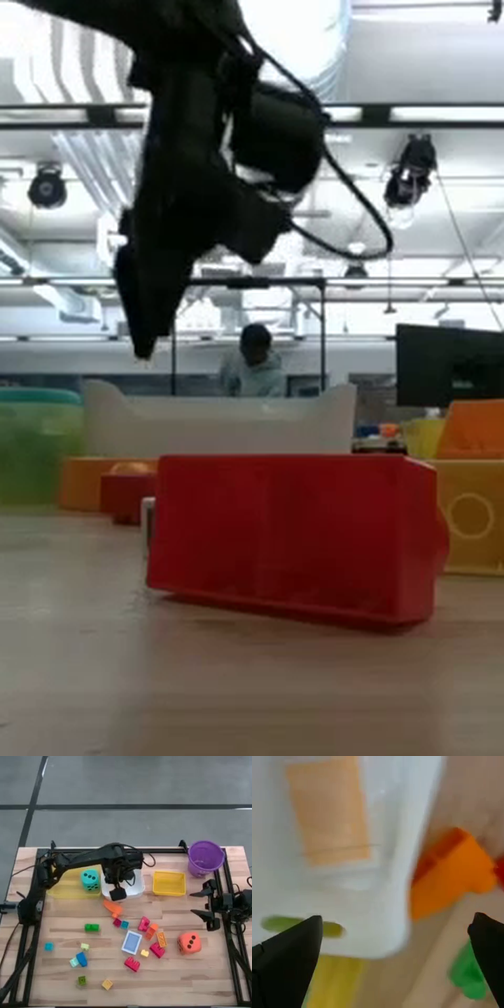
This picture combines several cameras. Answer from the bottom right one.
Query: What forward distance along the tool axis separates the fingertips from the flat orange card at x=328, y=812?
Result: Roughly 7.7 centimetres ahead of the tips.
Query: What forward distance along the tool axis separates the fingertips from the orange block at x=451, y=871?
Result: Roughly 8.3 centimetres ahead of the tips.
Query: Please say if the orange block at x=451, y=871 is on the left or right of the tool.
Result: I'm going with right.
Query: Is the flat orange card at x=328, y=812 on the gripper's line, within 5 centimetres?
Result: No.
